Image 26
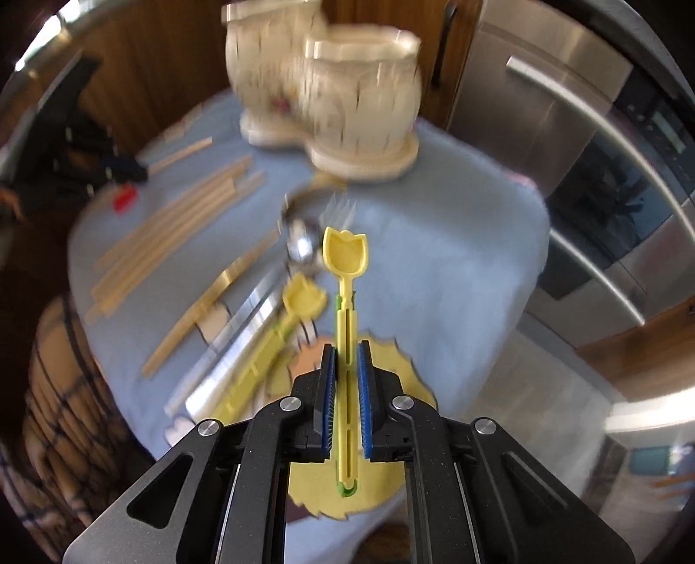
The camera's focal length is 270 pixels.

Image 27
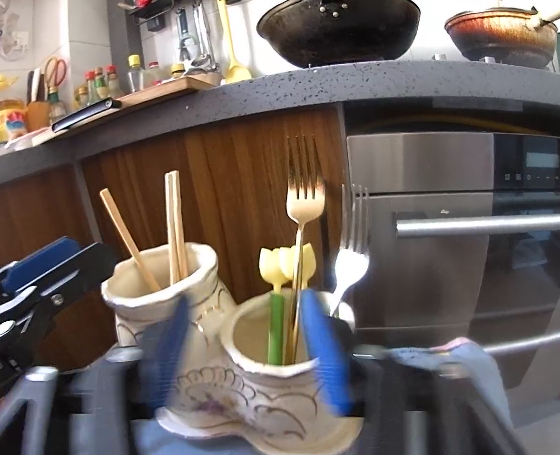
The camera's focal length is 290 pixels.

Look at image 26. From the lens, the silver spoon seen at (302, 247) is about 19.4 cm away.
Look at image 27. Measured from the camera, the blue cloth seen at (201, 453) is 18.2 cm away.
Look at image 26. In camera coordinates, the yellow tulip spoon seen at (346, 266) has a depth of 12.8 cm.
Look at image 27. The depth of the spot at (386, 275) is 39.3 cm.
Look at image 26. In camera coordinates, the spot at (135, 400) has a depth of 14.4 cm.
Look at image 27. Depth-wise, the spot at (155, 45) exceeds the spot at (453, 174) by 55.7 cm.
